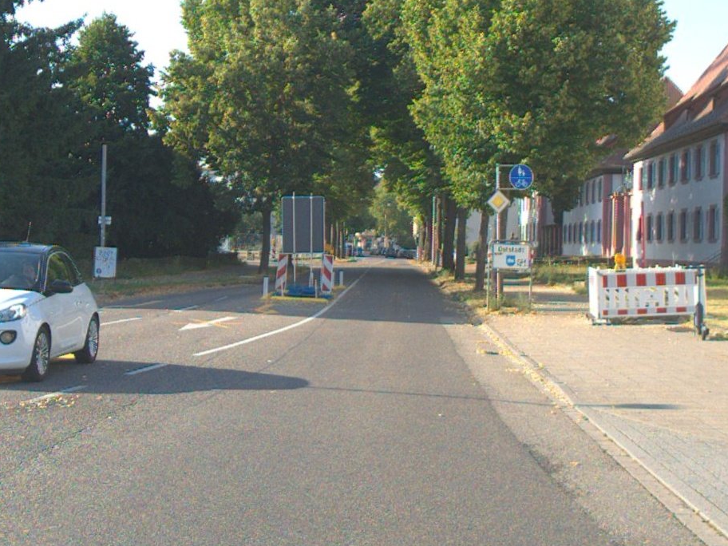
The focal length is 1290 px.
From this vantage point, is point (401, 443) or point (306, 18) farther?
point (306, 18)

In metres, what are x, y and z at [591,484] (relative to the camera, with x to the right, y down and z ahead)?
(1.58, 1.41, 9.27)

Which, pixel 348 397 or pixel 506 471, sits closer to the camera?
pixel 506 471

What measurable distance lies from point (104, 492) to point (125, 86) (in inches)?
2324

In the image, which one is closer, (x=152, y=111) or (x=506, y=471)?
(x=506, y=471)

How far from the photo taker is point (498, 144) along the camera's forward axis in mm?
33488

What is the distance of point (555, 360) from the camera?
19.1 meters

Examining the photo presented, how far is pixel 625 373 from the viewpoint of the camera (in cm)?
1708

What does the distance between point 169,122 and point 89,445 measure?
155ft

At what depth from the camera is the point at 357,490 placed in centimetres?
852

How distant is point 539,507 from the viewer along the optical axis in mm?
8369

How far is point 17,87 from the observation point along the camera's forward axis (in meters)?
43.6

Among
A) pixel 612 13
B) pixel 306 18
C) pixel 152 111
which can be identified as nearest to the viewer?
pixel 612 13

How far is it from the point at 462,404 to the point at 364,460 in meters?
4.02

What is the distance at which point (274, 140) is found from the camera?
184 ft

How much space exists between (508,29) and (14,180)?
63.0 ft

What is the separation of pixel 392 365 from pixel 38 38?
3069cm

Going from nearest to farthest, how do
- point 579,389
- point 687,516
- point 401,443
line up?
point 687,516 → point 401,443 → point 579,389

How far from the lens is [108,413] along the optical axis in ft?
38.1

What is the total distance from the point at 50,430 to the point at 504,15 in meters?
23.4

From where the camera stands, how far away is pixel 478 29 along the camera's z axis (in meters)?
32.3

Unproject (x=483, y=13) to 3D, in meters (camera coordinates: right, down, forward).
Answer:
(2.98, -6.23, 32.81)

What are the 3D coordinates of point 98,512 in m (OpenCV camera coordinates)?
(-1.51, 1.30, 7.27)
